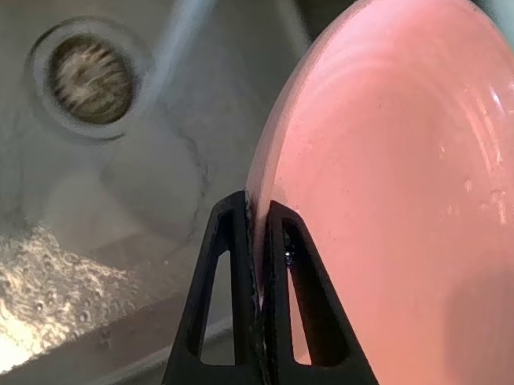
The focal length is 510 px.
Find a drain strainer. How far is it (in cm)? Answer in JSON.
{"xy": [89, 56], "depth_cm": 49.5}
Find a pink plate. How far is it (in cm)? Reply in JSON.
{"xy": [404, 159], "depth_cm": 21.8}
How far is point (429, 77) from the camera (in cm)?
21.2
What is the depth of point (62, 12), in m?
0.49
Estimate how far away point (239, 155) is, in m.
0.54
